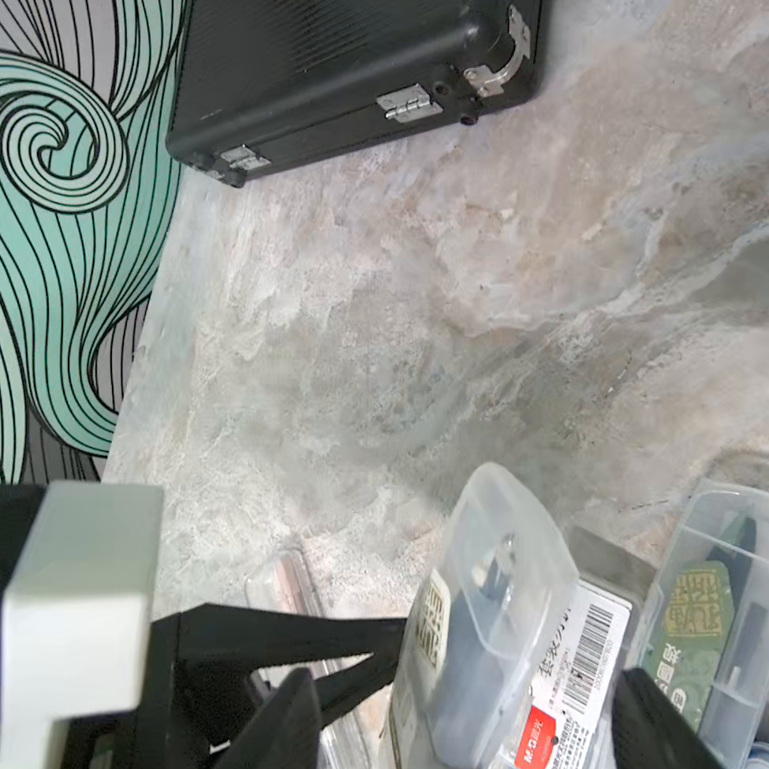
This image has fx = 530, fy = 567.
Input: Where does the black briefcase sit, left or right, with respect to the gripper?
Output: Left.
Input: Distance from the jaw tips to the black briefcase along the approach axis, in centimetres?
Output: Around 28 cm.
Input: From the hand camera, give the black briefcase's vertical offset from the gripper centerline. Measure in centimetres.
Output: Up: 12 cm.
